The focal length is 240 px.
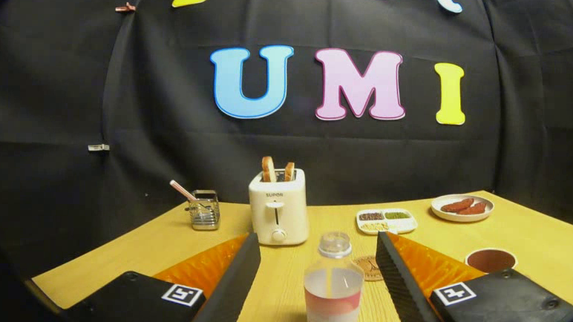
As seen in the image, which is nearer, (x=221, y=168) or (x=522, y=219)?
(x=522, y=219)

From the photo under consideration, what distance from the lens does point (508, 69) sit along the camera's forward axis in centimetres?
73.3

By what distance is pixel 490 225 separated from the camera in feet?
1.474

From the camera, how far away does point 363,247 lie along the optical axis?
1.546 ft

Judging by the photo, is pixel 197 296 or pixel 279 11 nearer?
pixel 197 296

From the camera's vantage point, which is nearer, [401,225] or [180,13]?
[401,225]

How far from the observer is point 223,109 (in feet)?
2.704

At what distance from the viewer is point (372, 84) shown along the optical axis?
2.655 feet

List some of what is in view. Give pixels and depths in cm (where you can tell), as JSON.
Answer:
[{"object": "coaster", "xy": [369, 267], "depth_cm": 38.8}, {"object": "cup", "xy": [490, 260], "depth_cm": 23.1}, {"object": "toaster", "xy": [278, 206], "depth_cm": 49.4}, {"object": "tray", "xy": [387, 221], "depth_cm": 58.4}, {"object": "bottle", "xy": [332, 289], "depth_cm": 19.8}, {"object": "tabletop", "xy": [554, 242]}]

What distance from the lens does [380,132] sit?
834mm

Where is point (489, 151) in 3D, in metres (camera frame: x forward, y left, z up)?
(0.847, -0.937, 0.022)

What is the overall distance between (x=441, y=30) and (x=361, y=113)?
62.1 cm

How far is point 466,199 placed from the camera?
2.011ft

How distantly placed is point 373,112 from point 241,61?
0.529m

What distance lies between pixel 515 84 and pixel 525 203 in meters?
0.666

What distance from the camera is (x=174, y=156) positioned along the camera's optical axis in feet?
2.783

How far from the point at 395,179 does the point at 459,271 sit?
0.848 m

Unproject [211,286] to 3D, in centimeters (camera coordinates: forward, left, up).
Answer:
(9.1, 3.6, -6.4)
